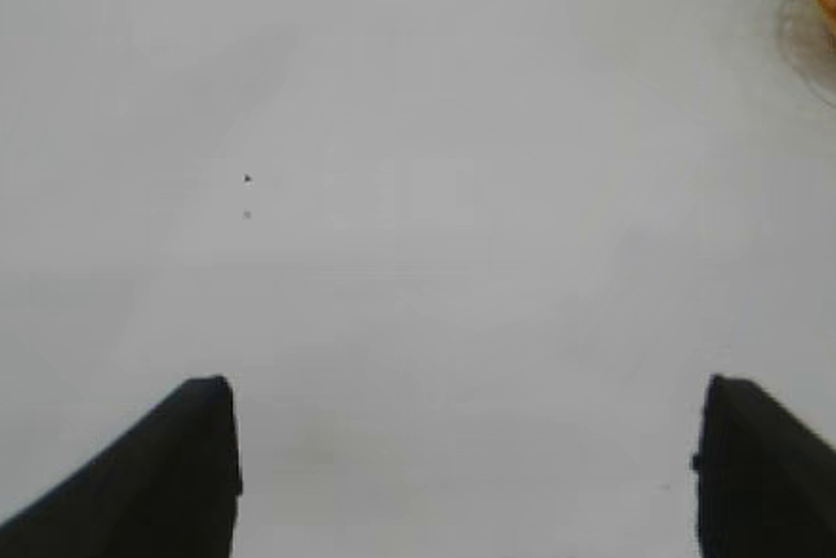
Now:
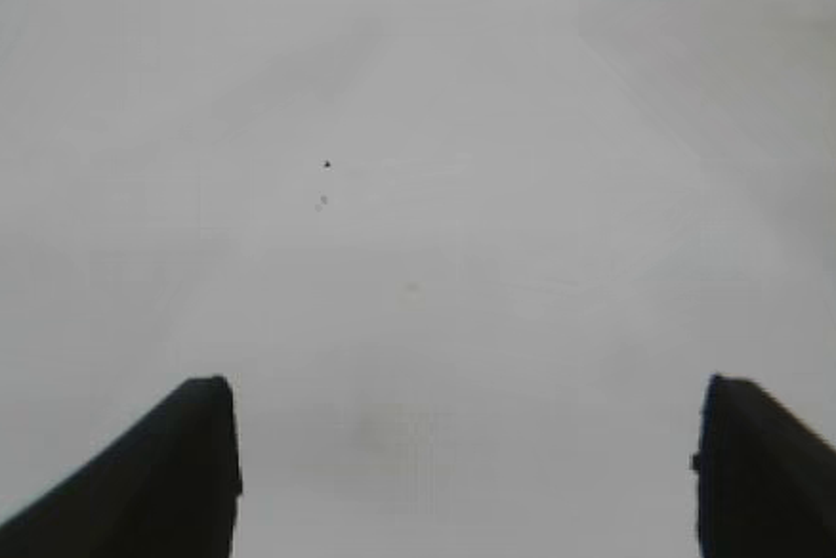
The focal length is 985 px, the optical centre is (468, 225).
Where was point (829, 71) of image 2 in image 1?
[734, 45]
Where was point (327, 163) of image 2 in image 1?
[253, 172]
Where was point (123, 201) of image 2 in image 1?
[39, 234]
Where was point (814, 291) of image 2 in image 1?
[736, 261]
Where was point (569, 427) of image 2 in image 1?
[511, 417]
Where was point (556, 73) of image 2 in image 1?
[470, 68]
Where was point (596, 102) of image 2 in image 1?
[512, 93]
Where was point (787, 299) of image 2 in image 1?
[712, 271]
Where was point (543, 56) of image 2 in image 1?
[455, 52]
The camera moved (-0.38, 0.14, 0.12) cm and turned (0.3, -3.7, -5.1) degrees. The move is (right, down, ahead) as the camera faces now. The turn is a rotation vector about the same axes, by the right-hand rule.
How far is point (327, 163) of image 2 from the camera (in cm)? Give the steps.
Match in image 1: (253, 172)
Lens distortion: small
Without the rotation = (253, 172) rotated by (-0.3, 3.7, 5.1) degrees = (324, 162)
Shift in x = 324 − 327 = -3 px, too small to triangulate
Depth by eye ≈ 43.6 cm
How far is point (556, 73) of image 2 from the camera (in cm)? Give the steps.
Match in image 1: (470, 68)
Lens distortion: small
Without the rotation = (470, 68) rotated by (-0.3, 3.7, 5.1) degrees = (547, 77)
Shift in x = 547 − 556 = -9 px, too small to triangulate
Depth by eye ≈ 46.5 cm
